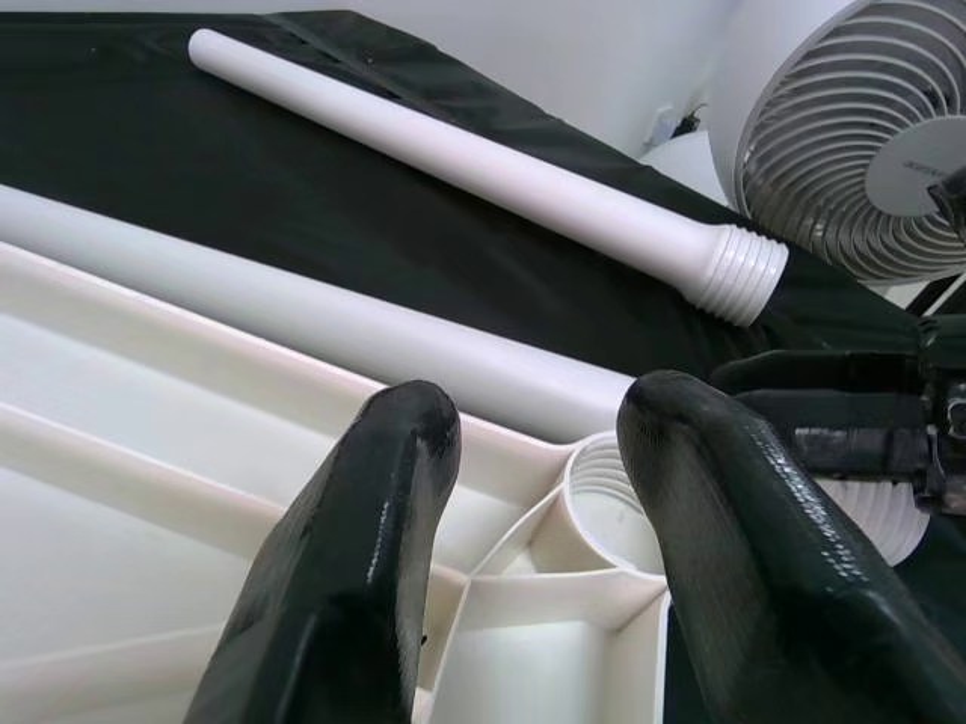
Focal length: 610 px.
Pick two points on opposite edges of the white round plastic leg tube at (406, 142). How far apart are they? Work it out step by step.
Actual size ≈ 35.9 cm
Endpoints: (190, 56), (773, 289)
Size in pixels = √((773 - 190)² + (289 - 56)²) = 628 px
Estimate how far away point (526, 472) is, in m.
0.198
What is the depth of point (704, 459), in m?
0.071
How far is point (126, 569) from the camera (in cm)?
16.0
